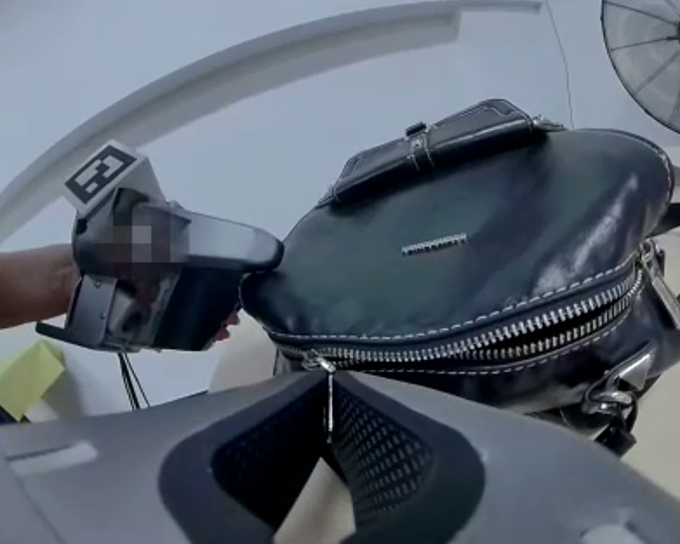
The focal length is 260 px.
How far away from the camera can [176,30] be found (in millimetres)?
636

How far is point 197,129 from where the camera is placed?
909 millimetres

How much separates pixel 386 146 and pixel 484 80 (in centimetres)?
129.0

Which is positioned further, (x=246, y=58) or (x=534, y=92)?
(x=534, y=92)

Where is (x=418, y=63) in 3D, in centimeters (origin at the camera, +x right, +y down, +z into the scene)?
(37.4, -95.3, 96.6)

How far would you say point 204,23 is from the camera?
0.65 meters

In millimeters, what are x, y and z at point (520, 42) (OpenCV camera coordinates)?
(971, -1165, 905)

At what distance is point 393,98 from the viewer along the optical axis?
3.309ft

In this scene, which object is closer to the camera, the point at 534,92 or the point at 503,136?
the point at 503,136

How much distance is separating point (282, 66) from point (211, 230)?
1.11 metres

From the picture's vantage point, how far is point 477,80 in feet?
3.32

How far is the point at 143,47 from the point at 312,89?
0.71m

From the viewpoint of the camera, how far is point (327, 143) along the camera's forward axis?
3.378ft

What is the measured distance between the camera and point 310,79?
923 mm

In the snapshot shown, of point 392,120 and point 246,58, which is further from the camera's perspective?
point 392,120

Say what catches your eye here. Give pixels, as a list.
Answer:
- silver zipper (506,332)

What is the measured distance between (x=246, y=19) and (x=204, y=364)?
153.6 cm

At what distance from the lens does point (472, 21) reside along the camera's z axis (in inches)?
34.38
